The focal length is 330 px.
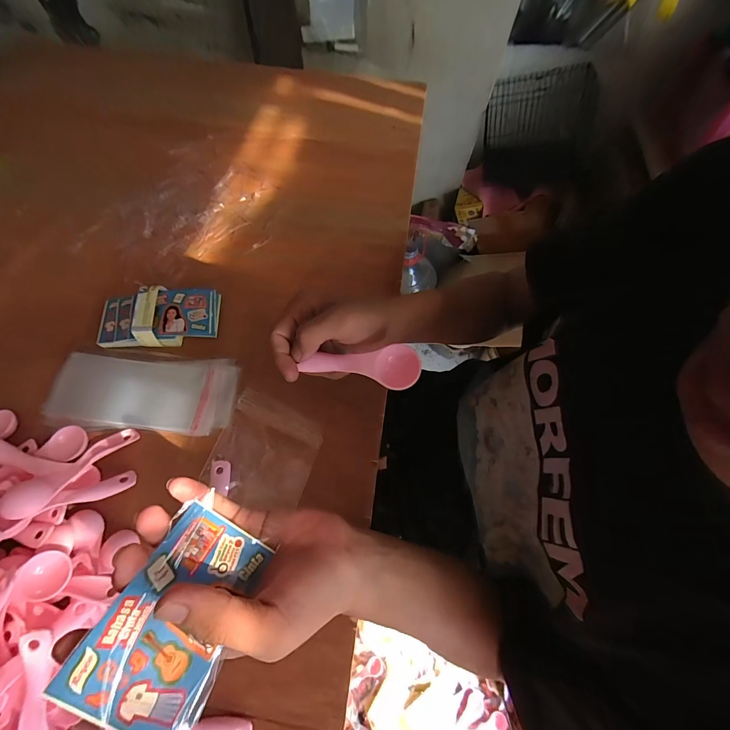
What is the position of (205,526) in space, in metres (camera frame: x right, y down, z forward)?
(-0.092, 0.093, 0.190)

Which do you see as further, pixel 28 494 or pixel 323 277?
pixel 323 277

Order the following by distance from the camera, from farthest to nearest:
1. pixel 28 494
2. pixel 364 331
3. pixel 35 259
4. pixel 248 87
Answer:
1. pixel 248 87
2. pixel 35 259
3. pixel 28 494
4. pixel 364 331

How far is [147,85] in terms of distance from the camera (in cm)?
59.2

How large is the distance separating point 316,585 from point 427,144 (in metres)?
1.057

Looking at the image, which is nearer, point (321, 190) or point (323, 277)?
point (323, 277)

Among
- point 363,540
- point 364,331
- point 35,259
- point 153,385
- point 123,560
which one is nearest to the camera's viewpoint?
point 123,560

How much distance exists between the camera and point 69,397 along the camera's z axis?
371mm

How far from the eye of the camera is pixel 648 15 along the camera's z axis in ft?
2.447

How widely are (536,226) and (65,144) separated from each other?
1.110m

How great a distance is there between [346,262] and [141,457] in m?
0.336

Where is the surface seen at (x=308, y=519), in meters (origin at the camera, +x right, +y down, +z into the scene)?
(-0.038, 0.103, 0.221)

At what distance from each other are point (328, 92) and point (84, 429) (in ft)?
2.111

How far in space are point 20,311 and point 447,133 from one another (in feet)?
3.240

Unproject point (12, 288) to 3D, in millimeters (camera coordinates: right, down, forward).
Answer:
(-461, -101, 432)

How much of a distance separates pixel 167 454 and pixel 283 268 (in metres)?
0.265

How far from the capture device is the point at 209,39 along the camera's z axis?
3.309ft

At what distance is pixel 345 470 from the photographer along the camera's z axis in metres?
0.344

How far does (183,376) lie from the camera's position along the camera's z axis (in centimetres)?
37.8

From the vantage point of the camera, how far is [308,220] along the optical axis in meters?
0.481

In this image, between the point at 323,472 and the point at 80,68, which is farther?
the point at 80,68

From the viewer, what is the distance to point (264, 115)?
1.853 feet

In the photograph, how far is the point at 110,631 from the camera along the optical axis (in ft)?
0.513
